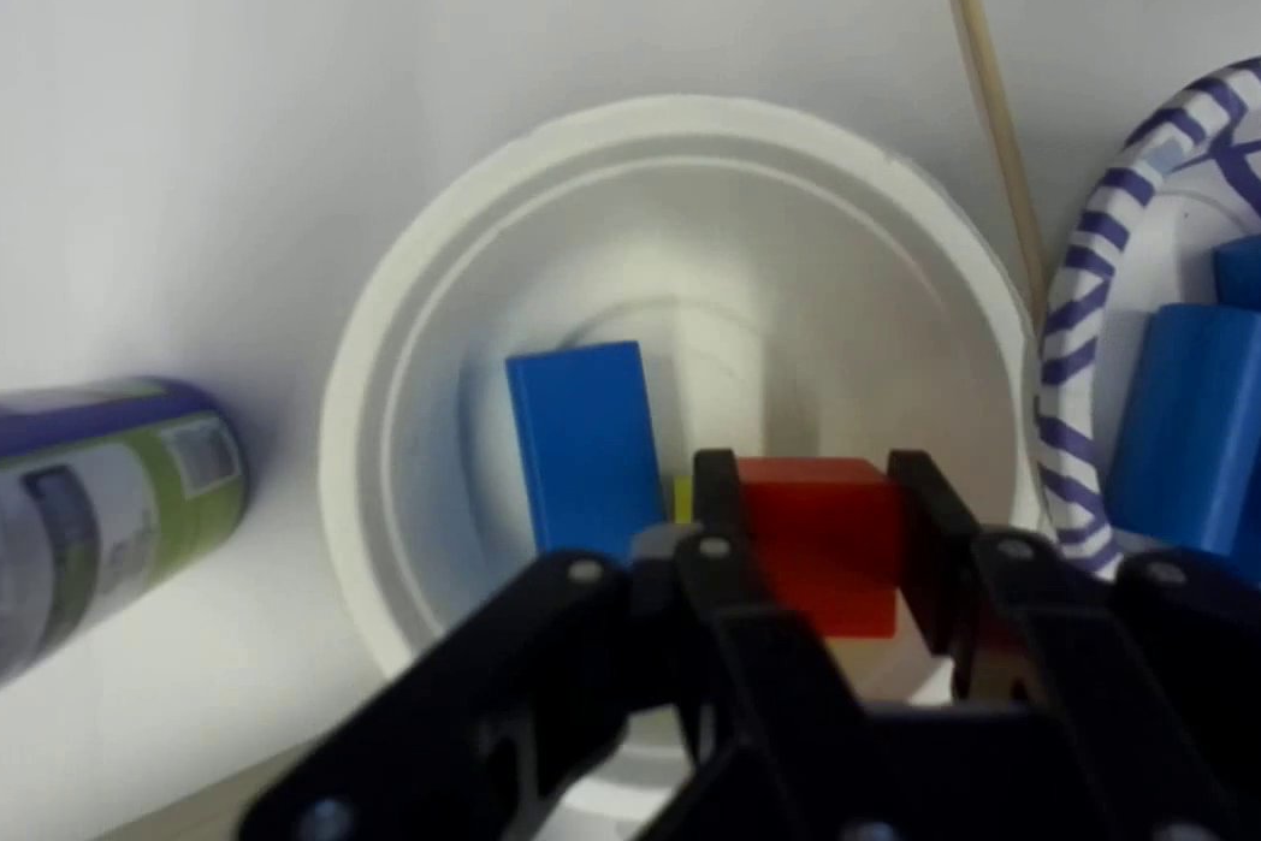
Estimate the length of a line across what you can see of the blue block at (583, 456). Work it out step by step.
Actual size ≈ 3.3 cm
Edge pixels: (524, 466), (653, 446)
Size in the image = √((653 − 524)² + (466 − 446)²) = 131 px
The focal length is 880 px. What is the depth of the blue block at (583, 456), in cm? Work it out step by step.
Distance from the camera = focal length × actual size / size in the image = 880 × 3.3 / 131 = 22.2 cm
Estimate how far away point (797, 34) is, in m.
0.246
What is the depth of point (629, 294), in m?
0.240
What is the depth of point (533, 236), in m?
0.202
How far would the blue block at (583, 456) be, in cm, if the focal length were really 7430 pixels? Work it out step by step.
Distance from the camera = focal length × actual size / size in the image = 7430 × 3.3 / 131 = 187.2 cm
